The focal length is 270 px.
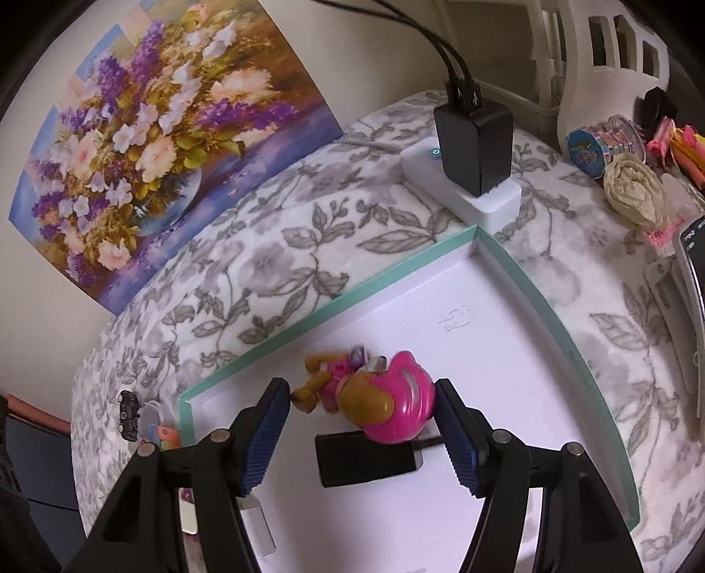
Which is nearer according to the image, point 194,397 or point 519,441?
point 519,441

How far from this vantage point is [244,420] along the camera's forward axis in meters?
0.081

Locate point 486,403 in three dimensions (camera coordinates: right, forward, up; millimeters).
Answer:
(78, 144, -57)

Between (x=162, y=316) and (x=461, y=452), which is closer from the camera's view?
(x=461, y=452)

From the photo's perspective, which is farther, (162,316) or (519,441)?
(162,316)

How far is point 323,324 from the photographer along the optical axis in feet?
0.632

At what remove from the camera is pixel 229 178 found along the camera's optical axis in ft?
1.086

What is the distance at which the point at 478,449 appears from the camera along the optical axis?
0.066 meters

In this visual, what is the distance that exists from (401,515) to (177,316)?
0.325m

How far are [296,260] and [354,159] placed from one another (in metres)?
0.153

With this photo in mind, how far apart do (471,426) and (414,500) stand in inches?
3.82

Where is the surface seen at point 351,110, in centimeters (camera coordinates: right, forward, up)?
(-0.9, 34.1, 31.4)

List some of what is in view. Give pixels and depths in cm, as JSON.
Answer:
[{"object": "tray", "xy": [510, 269], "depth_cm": 15.2}, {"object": "white box", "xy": [498, 202], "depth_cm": 16.8}, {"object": "black block", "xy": [367, 458], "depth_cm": 12.2}, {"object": "black charger", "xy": [476, 140], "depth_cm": 12.8}]

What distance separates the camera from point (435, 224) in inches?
8.38

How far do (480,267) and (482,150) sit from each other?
0.274 ft

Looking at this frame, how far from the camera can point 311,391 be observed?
4.92 inches

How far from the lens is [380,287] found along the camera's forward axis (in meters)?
0.183

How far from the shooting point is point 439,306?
0.181 metres
